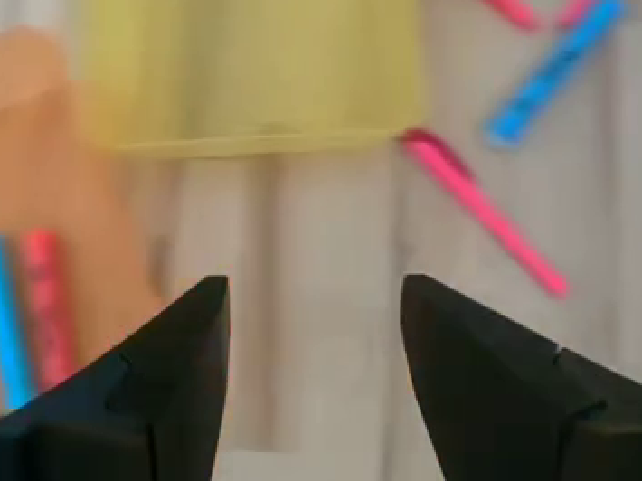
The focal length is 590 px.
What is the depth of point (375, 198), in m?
0.368
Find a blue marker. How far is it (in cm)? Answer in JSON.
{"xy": [509, 127], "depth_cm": 35.4}
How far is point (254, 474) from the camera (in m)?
0.349
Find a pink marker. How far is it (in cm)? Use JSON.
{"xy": [420, 141], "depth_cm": 36.6}
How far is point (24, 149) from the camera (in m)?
0.382
